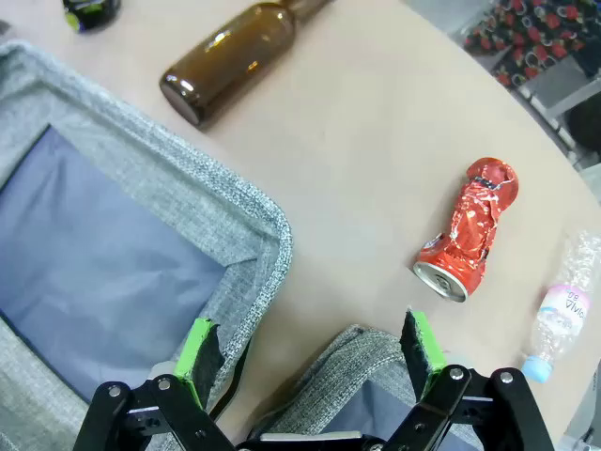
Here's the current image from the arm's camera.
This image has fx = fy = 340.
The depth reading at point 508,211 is 300 mm.
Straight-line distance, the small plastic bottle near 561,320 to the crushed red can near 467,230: 167 mm.
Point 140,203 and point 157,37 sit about 170 mm from each other.
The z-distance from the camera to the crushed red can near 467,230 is 251 mm.
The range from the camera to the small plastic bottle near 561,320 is 273 mm.
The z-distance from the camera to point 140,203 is 245 mm.
